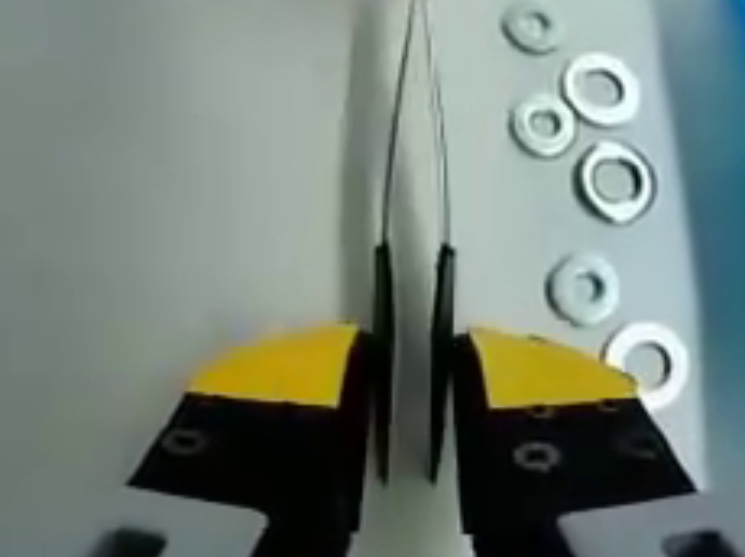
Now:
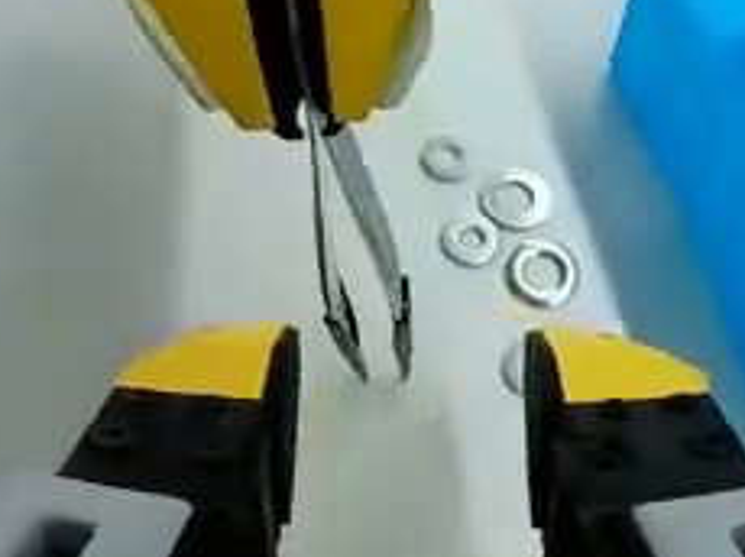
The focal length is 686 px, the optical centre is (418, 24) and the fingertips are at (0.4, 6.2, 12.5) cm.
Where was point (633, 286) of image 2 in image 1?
[709, 215]
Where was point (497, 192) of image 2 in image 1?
[582, 77]
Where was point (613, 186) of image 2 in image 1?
[708, 98]
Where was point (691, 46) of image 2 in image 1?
out of view
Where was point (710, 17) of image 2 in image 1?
out of view
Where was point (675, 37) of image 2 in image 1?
out of view
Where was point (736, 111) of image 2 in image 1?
out of view
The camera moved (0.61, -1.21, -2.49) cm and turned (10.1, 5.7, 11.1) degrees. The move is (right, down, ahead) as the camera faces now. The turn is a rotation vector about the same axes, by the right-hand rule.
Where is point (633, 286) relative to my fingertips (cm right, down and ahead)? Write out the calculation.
Same point in image 1: (709, 215)
Lens distortion: too large to triangulate
Depth ≈ 16.7 cm
Right of the camera ≈ 5.7 cm
Down from the camera ≈ 7.0 cm
Offset = (right, down, depth) - fingertips = (5.7, 7.0, 16.7) - (0.4, 6.2, 12.5) = (5.3, 0.8, 4.2) cm
Would closing now pinch that exact spot? no
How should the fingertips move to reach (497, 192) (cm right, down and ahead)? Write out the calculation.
Same point in image 1: (582, 77)
Lens distortion: small
With the camera's turn undone = (582, 77) rotated by (-10.1, -5.7, -11.1) degrees = (534, 172)
Shift in x = 534 - 497 = 37 px
Pixels from centre = 534 - 418 = 116 px
Depth = (focal length · move right - pixels from centre · move ahead) / shift = (686 · 0.61 - 116 · (-2.49)) / 37 = (418.46 - (-288.84)) / 37 = 707.3 / 37 = 19.1 cm
Right of the camera ≈ 2.3 cm
Down from the camera ≈ 4.8 cm
Offset = (right, down, depth) - fingertips = (2.3, 4.8, 19.1) - (0.4, 6.2, 12.5) = (1.9, -1.4, 6.6) cm
Would closing now pinch that exact spot? no
